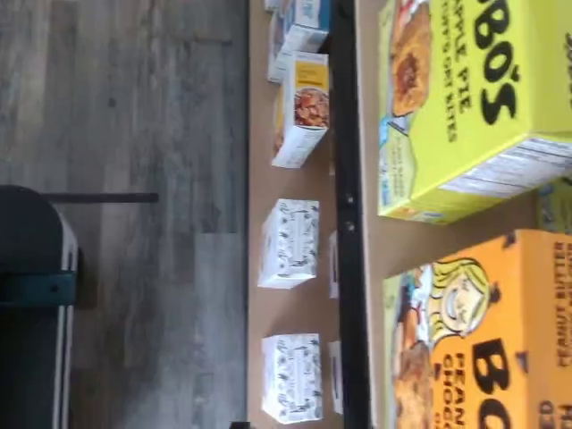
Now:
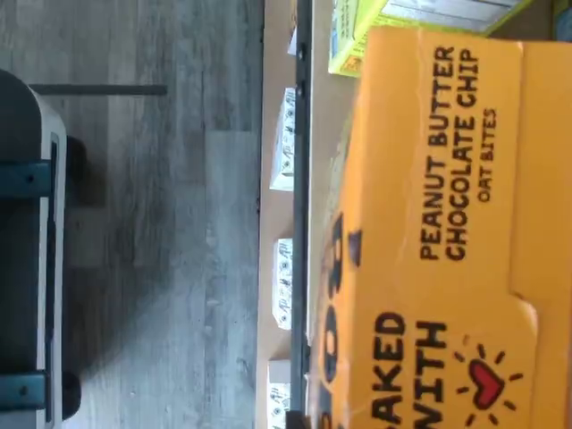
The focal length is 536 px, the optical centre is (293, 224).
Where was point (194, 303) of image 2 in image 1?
[182, 402]
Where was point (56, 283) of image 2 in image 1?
[66, 387]
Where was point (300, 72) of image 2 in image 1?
[351, 213]
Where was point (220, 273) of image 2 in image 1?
[207, 370]
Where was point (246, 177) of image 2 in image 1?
[232, 276]
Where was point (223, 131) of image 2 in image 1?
[211, 234]
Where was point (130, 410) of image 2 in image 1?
out of view
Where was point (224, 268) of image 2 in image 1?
[212, 365]
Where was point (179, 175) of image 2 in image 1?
[168, 275]
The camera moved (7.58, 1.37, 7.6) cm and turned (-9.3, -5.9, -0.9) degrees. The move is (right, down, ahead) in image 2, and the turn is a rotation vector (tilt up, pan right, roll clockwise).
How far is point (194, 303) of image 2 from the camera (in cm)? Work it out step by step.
In image 1: (182, 402)
Lens distortion: small
Corrected for the turn = (182, 402) rotated by (9.3, 5.9, 0.9) degrees = (240, 306)
Disparity in x = 240 − 194 = 46 px
Pixels from centre = 240 − 293 = -53 px
Depth = (focal length × move right − pixels from centre × move ahead) / disparity = (536 × 7.58 − (-53) × 7.6) / 46 = (4062.88 − (-402.8)) / 46 = 4465.68 / 46 = 97.1 cm
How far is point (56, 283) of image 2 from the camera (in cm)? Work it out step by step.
In image 1: (66, 387)
Lens distortion: small
Corrected for the turn = (66, 387) rotated by (9.3, 5.9, 0.9) degrees = (133, 289)
Disparity in x = 133 − 56 = 77 px
Pixels from centre = 133 − 293 = -160 px
Depth = (focal length × move right − pixels from centre × move ahead) / disparity = (536 × 7.58 − (-160) × 7.6) / 77 = (4062.88 − (-1216)) / 77 = 5278.88 / 77 = 68.6 cm
